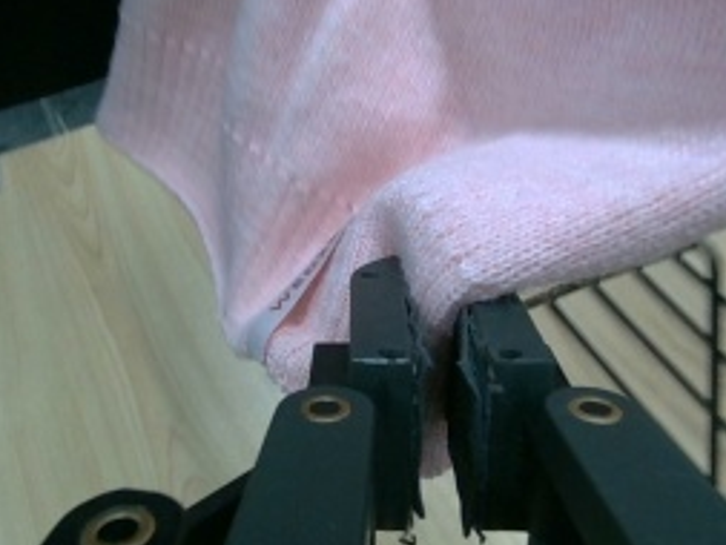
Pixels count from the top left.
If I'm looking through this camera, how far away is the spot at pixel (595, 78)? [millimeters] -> It's about 106 mm away.
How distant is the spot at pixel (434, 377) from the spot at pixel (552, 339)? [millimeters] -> Approximately 282 mm.
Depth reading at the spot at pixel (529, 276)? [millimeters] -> Close to 91 mm.
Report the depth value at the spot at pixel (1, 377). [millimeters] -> Around 357 mm.
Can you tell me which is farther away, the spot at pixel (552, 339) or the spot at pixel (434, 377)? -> The spot at pixel (552, 339) lies farther out.
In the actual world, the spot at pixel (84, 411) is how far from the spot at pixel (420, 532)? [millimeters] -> Just about 191 mm.
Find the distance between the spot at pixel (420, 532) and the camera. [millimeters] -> The camera is 298 mm from the spot at pixel (420, 532).
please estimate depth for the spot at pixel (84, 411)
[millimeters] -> The camera is 341 mm from the spot at pixel (84, 411).
